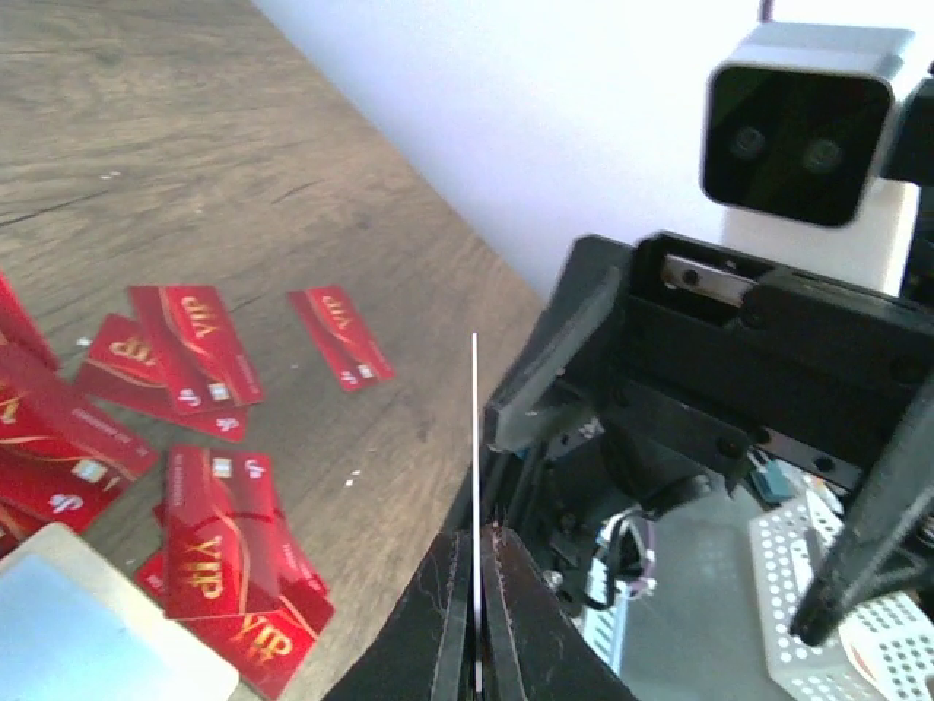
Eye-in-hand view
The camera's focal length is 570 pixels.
Input: need width of the red VIP card near <222, 526>
[centimeters]
Output: roughly 5.4 centimetres
Input: Please estimate the real-world length of the red VIP card near <222, 526>, taking its longest visible dimension. [centimeters]
Output: roughly 8.3 centimetres
Input: how big is the red credit card near <339, 332> lengthwise
[centimeters]
Output: roughly 8.6 centimetres
Input: Which is closer to the camera if you compare the red VIP card near <222, 526> and the red credit card near <339, 332>?
Output: the red VIP card
Input: So how far away from us is the pale card holder near <82, 636> in this picture in centimeters?
Output: roughly 22.0 centimetres
